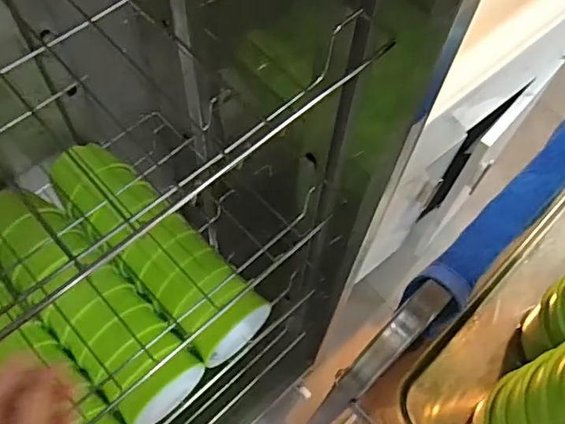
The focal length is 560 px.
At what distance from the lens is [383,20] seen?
0.38 metres

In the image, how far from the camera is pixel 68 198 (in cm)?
73.6

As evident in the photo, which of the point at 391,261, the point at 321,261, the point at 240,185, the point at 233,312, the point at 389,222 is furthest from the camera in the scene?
the point at 391,261

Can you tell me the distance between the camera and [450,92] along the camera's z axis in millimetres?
746

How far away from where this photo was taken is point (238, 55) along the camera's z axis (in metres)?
0.86

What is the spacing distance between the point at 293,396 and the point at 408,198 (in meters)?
0.49

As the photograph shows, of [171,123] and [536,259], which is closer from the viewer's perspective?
[536,259]

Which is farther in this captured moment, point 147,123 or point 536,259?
point 147,123

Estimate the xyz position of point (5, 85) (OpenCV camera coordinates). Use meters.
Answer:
(-0.316, -0.144, 0.641)

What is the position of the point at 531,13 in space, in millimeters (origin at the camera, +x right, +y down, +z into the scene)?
(340, -271, 768)

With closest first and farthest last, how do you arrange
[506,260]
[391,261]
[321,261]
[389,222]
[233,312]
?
1. [506,260]
2. [233,312]
3. [321,261]
4. [389,222]
5. [391,261]

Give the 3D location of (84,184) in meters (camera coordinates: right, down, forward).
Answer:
(-0.259, -0.036, 0.736)

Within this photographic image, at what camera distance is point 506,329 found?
59.1 centimetres

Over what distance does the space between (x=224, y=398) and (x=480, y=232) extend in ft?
1.93

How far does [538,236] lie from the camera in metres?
0.65

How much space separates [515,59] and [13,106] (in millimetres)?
639

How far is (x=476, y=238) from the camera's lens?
0.47 m

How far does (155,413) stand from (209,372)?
8.9 cm

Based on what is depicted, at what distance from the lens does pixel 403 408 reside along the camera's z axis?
554 mm

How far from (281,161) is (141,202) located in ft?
0.78

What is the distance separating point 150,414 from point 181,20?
48.0 centimetres

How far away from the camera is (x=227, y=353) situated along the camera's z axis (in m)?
0.74

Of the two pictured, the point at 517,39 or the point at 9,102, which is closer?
the point at 9,102
